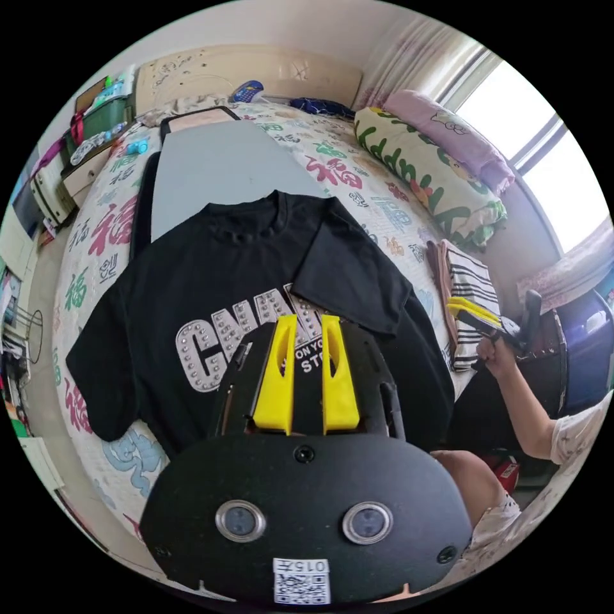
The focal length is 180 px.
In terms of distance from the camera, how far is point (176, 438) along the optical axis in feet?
0.845

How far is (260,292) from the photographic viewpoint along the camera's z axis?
1.342 ft

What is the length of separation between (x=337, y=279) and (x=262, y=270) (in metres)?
0.198

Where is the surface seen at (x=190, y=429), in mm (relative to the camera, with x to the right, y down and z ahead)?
(-248, 242, 275)

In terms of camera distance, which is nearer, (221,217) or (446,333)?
(221,217)

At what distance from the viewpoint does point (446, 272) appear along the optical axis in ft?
2.039

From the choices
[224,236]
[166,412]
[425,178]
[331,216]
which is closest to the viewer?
[166,412]

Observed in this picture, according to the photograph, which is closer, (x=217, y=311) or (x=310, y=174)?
(x=217, y=311)

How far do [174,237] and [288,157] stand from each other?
66.1cm

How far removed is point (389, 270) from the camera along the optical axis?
0.541 meters

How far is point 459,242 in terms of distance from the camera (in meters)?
0.788

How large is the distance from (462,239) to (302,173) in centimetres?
94.1

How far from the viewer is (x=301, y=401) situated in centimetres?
36.0

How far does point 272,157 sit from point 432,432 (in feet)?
4.103

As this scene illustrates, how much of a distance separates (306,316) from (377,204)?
0.666 meters

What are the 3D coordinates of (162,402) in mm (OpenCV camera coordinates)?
(-306, 186, 267)

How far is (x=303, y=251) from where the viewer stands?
1.563ft

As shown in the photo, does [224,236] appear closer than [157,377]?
No

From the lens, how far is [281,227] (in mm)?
482

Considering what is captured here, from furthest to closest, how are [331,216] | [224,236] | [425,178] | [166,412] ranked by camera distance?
[425,178]
[331,216]
[224,236]
[166,412]

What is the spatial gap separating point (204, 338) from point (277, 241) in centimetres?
31.0

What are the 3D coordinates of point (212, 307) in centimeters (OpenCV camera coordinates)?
(-21.8, -1.1, 36.6)

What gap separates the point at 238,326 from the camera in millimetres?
372
